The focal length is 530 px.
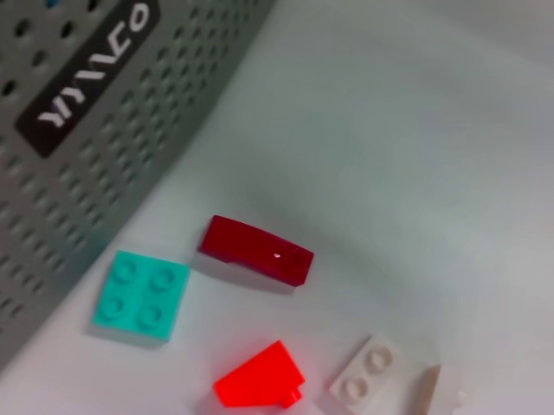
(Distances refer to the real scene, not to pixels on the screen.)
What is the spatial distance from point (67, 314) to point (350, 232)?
126mm

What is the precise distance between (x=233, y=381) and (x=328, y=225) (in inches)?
3.18

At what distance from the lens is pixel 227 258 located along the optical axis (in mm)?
225

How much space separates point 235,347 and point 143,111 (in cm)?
10.2

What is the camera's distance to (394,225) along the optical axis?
0.794 feet

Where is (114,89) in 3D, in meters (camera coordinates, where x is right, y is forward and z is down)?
(-0.047, 0.159, -0.037)

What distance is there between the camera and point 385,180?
250 millimetres

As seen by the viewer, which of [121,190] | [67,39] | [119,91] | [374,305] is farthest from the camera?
[374,305]

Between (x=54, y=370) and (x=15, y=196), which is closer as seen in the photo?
(x=15, y=196)

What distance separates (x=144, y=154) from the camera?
20.2 cm

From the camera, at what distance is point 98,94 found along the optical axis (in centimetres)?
15.3

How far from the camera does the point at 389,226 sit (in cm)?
24.2

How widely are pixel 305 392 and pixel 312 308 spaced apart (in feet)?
0.111

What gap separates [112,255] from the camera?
0.747 feet

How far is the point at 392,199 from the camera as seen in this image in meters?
0.247

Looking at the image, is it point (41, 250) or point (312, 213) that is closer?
point (41, 250)

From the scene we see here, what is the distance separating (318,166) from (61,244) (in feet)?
0.397

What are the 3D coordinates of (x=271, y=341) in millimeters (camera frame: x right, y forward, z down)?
(0, 220, 55)

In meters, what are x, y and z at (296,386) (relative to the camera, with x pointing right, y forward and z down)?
(0.010, 0.203, 0.067)

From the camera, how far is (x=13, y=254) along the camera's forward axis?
15.8cm

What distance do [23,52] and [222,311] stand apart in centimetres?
13.5

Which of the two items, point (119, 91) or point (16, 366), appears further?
point (16, 366)

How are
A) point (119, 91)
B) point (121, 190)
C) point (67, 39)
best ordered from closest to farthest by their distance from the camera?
point (67, 39) → point (119, 91) → point (121, 190)
